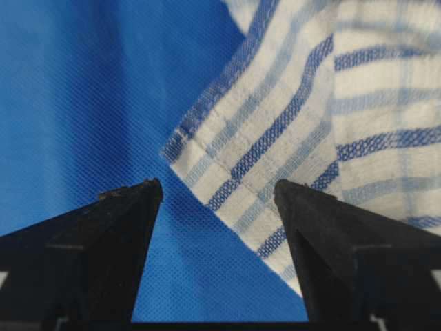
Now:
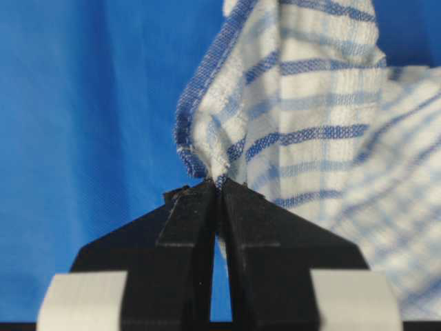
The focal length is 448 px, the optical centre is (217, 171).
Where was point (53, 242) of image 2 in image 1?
[29, 201]
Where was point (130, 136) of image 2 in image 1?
[140, 58]
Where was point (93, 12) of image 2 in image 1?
out of view
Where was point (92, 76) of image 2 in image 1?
out of view
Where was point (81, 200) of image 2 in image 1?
[69, 145]
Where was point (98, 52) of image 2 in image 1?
out of view
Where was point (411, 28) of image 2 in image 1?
out of view
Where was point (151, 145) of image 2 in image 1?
[169, 72]
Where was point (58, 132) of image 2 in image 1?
[37, 46]
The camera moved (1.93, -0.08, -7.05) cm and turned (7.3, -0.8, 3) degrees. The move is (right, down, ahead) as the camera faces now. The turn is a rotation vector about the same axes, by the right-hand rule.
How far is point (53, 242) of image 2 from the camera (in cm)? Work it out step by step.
In image 1: (29, 201)
Lens distortion: small
With the camera's turn undone = (29, 201) rotated by (-7.3, 0.8, -3) degrees = (36, 269)
Parallax in y = 269 - 242 = 27 px
Pixels from centre = 269 - 171 = 98 px
Depth = (focal length * move down - pixels from centre * move ahead) / parallax = (448 * (-0.08) - 98 * (-7.05)) / 27 = (-35.84 - (-690.9)) / 27 = 655.06 / 27 = 24.3 cm
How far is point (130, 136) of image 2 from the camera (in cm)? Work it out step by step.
In image 1: (140, 58)
Lens distortion: small
With the camera's turn undone = (140, 58) rotated by (-7.3, 0.8, -3) degrees = (144, 121)
Parallax in y = 121 - 136 = -15 px
Pixels from centre = 121 - 171 = -50 px
Depth = (focal length * move down - pixels from centre * move ahead) / parallax = (448 * (-0.08) - (-50) * (-7.05)) / (-15) = (-35.84 - 352.5) / (-15) = -388.34 / (-15) = 25.9 cm
